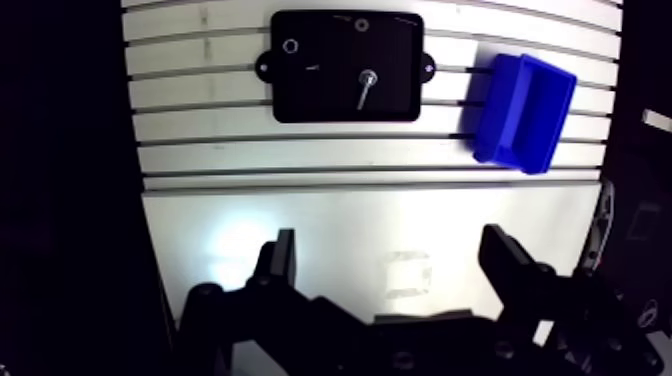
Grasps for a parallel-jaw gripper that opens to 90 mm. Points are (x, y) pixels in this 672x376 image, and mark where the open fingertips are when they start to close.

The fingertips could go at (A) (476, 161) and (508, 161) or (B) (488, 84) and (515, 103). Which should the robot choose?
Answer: B

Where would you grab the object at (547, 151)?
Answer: [[483, 100], [516, 103]]

